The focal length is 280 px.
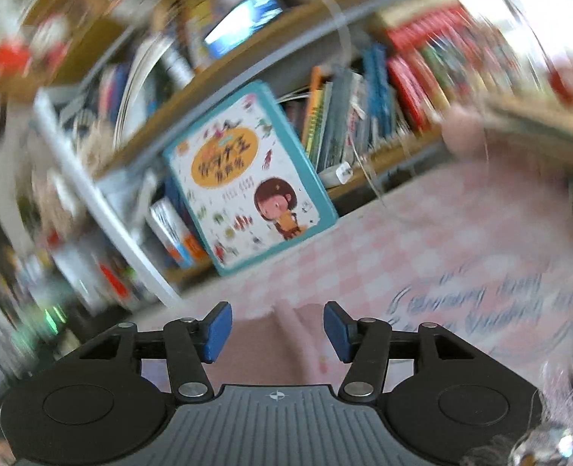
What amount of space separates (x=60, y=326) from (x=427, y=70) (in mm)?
1064

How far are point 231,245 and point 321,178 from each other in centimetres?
19.9

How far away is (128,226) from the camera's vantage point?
56.3 centimetres

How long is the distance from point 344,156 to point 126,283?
24.86 inches

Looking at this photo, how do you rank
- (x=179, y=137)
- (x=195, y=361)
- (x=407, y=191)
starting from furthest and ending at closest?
(x=179, y=137) → (x=407, y=191) → (x=195, y=361)

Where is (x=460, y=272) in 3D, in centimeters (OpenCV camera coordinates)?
(14.3, 3.1, 19.8)

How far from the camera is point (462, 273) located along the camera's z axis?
0.643 feet

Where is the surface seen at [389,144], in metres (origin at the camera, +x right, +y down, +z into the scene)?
(0.179, -0.152, 0.449)

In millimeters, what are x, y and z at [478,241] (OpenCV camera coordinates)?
(173, 7, 212)

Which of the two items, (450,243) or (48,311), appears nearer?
(450,243)

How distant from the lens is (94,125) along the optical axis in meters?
0.479

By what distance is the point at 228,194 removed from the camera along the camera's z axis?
491mm

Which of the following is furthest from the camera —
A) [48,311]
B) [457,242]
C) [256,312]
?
[48,311]

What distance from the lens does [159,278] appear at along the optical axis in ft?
1.921

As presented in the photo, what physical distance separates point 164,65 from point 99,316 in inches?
25.20

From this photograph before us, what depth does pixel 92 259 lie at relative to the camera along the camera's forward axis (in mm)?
851

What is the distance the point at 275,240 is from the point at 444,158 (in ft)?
1.033

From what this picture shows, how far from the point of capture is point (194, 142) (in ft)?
1.623

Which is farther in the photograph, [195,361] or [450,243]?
[450,243]

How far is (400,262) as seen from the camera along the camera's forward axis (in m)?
0.262

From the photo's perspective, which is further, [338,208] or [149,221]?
[149,221]

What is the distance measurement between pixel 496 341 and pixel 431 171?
326mm

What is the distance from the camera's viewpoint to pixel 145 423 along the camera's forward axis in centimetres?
4.2
